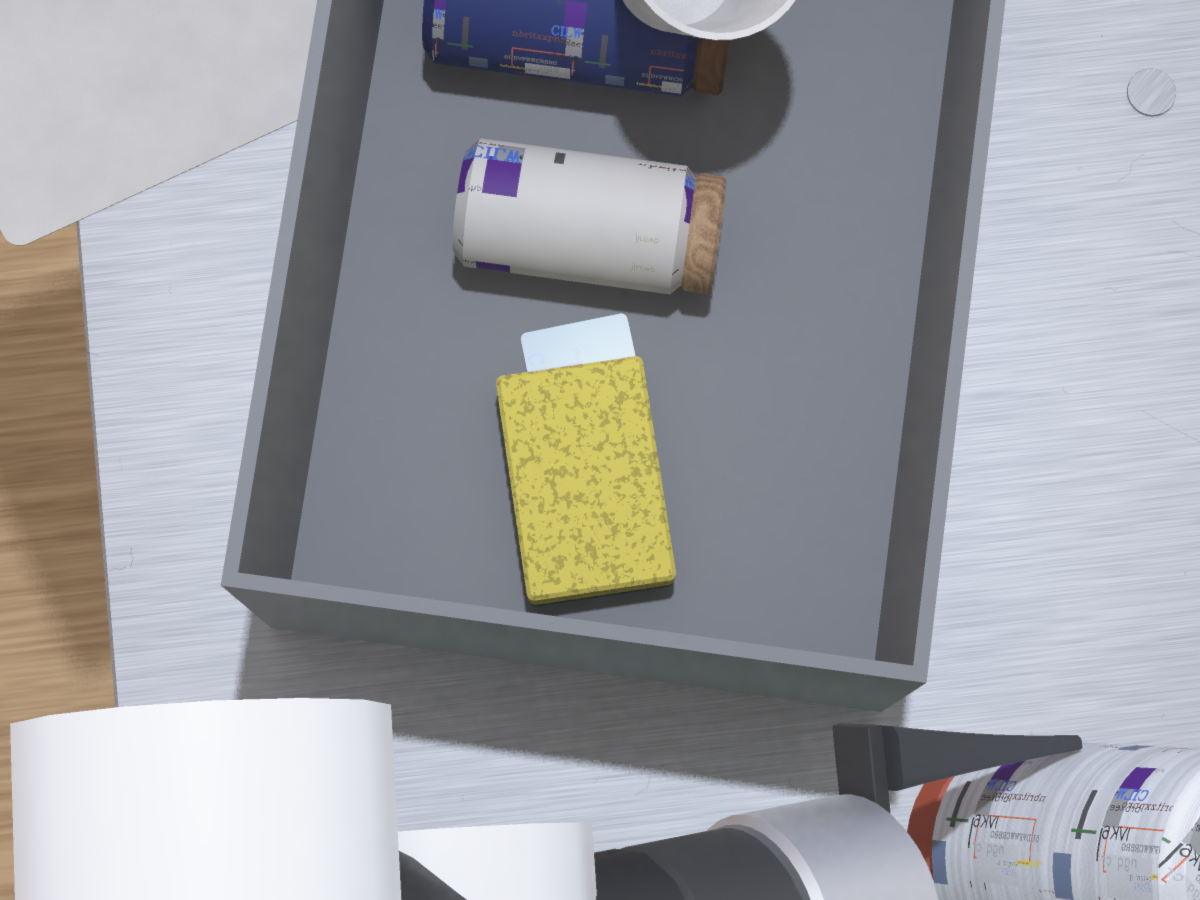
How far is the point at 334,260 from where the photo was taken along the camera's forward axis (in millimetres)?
1239

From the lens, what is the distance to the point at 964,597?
1.243m

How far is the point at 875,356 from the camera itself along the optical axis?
126.0cm

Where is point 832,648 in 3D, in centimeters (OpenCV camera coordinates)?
(11.3, 9.7, 123.4)

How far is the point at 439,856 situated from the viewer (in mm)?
687

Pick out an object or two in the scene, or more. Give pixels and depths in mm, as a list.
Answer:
- jar (587, 217): 1208 mm

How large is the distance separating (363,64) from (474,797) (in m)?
0.362

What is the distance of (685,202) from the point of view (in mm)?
1211

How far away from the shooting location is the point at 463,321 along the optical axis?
4.141ft

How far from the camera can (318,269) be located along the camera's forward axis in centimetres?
118.8

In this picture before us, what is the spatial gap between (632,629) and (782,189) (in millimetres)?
302

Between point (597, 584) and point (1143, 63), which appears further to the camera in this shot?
point (1143, 63)

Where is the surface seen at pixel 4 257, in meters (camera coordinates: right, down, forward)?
(-0.524, -0.170, 2.235)

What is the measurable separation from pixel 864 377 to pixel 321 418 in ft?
0.884

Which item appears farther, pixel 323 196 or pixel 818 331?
pixel 818 331

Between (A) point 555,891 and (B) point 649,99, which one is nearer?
(A) point 555,891

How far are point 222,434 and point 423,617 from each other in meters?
0.218

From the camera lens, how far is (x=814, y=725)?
1232 mm
